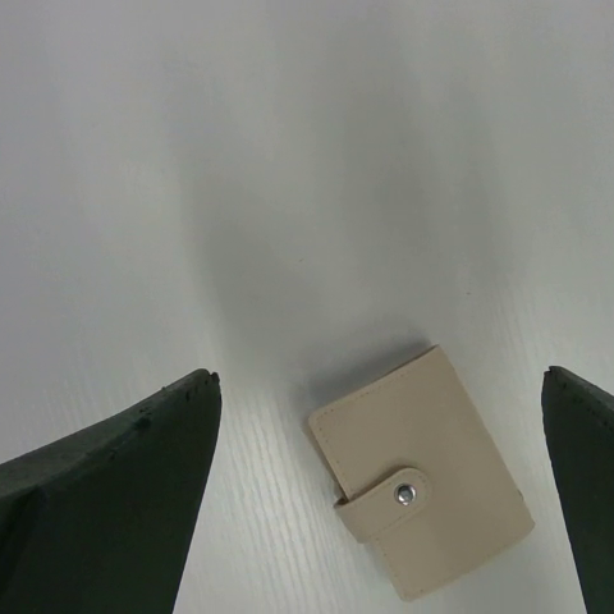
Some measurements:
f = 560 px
How much jaw opening does the card holder @ (431, 505) require? 8.2 cm
Looking at this photo, what's the depth of the card holder @ (431, 505)? 26.3 cm
